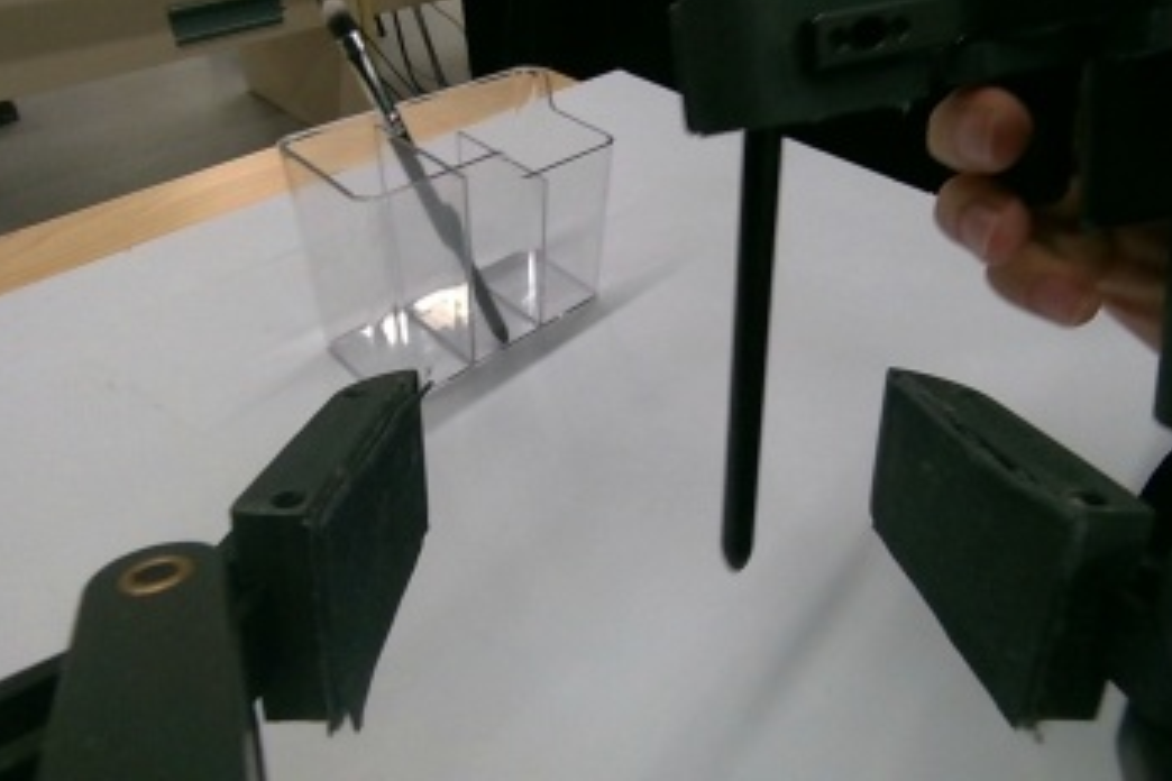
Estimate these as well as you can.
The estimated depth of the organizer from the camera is 0.274 metres.
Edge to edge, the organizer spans 0.133 metres.
